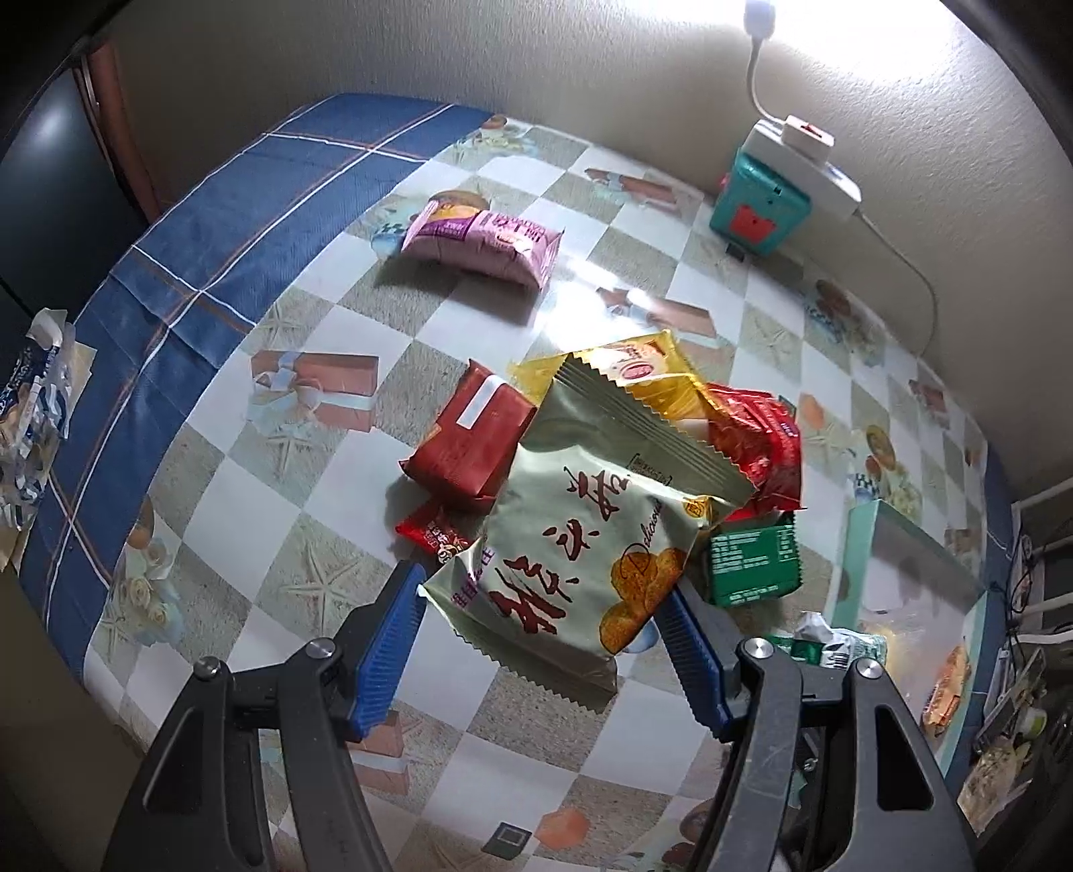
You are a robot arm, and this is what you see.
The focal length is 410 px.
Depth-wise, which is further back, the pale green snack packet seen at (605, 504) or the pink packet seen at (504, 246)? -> The pink packet.
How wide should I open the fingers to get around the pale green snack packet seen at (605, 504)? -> 2.0 inches.
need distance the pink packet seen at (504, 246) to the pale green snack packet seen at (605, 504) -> 7.8 inches.
